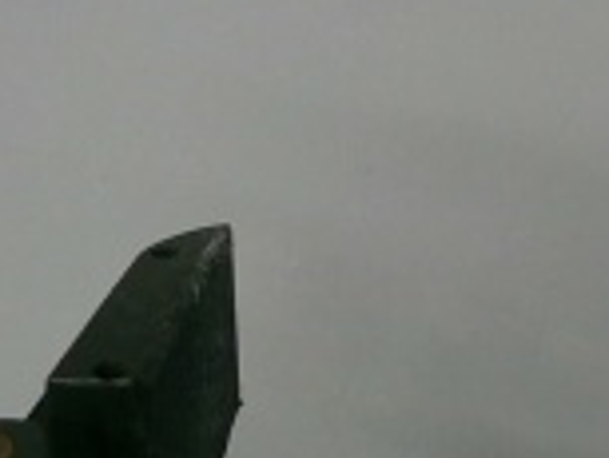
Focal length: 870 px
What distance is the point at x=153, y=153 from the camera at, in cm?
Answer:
17.0 cm.
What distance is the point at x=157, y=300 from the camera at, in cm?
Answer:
8.2 cm.
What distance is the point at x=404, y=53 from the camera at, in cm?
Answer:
18.2 cm.
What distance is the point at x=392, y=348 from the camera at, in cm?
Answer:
13.9 cm.
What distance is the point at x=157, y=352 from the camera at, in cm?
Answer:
7.3 cm.
